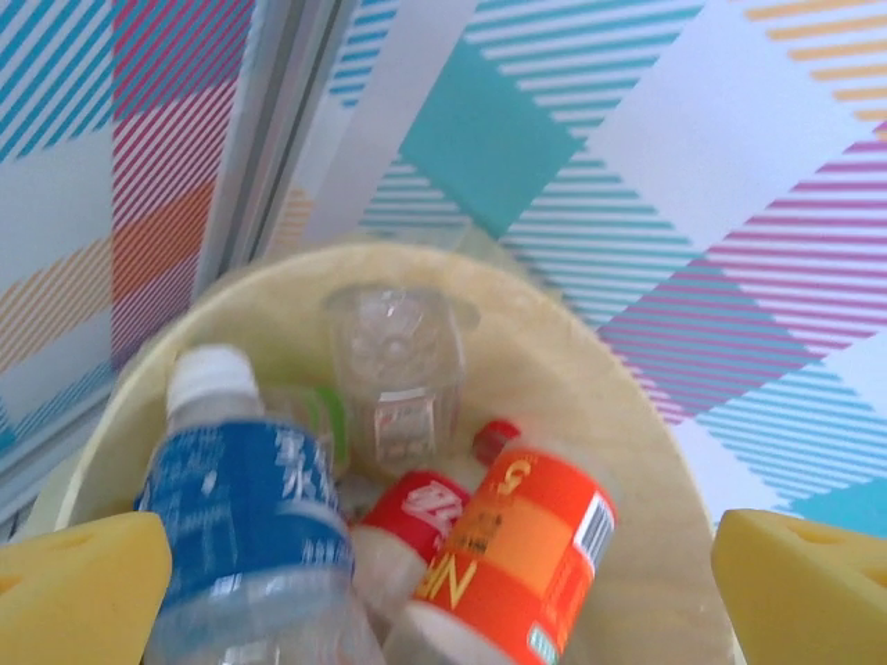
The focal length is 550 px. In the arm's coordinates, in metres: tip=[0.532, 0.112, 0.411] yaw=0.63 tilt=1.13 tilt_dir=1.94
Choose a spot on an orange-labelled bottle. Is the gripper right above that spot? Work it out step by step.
Orange-labelled bottle: at (534, 547)
Spot straight below the gripper: (324, 596)
Offset right in the image ≈ 0.083 m
Offset up in the image ≈ 0.024 m
Image right, in the arm's axes = (cos(yaw), sin(yaw)) = (cos(0.63), sin(0.63)) = (0.808, 0.589)
Image up, in the arm's axes = (-sin(yaw), cos(yaw)) = (-0.589, 0.808)
Move = offset right × image right + offset up × image up = 0.083 × (0.808, 0.589) + 0.024 × (-0.589, 0.808) = (0.053, 0.068) m
Goal = tip + move = (0.532, 0.112) + (0.053, 0.068) = (0.585, 0.180) m
Distance to move = √(0.053² + 0.068²) = 0.086 m
Lined up (within 0.02 m)? 0.086 ≥ 0.02, so no
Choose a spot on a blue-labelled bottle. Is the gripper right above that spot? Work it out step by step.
Blue-labelled bottle: at (236, 499)
Spot straight below the gripper: (324, 596)
Offset right in the image ≈ -0.025 m
Offset up in the image ≈ 0.021 m
Image right, in the arm's axes = (cos(yaw), sin(yaw)) = (cos(0.63), sin(0.63)) = (0.808, 0.589)
Image up, in the arm's axes = (-sin(yaw), cos(yaw)) = (-0.589, 0.808)
Move = offset right × image right + offset up × image up = -0.025 × (0.808, 0.589) + 0.021 × (-0.589, 0.808) = (-0.033, 0.002) m
Goal = tip + move = (0.532, 0.112) + (-0.033, 0.002) = (0.499, 0.114) m
Distance to move = √((-0.033)² + 0.002²) = 0.033 m
Lined up (within 0.02 m)? 0.033 ≥ 0.02, so no
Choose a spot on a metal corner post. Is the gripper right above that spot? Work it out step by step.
Metal corner post: at (270, 125)
Spot straight below the gripper: (324, 596)
Offset right in the image ≈ -0.039 m
Offset up in the image ≈ 0.293 m
Image right, in the arm's axes = (cos(yaw), sin(yaw)) = (cos(0.63), sin(0.63)) = (0.808, 0.589)
Image up, in the arm's axes = (-sin(yaw), cos(yaw)) = (-0.589, 0.808)
Move = offset right × image right + offset up × image up = -0.039 × (0.808, 0.589) + 0.293 × (-0.589, 0.808) = (-0.204, 0.214) m
Goal = tip + move = (0.532, 0.112) + (-0.204, 0.214) = (0.328, 0.326) m
Distance to move = √((-0.204)² + 0.214²) = 0.296 m
Lined up (within 0.02 m)? 0.296 ≥ 0.02, so no
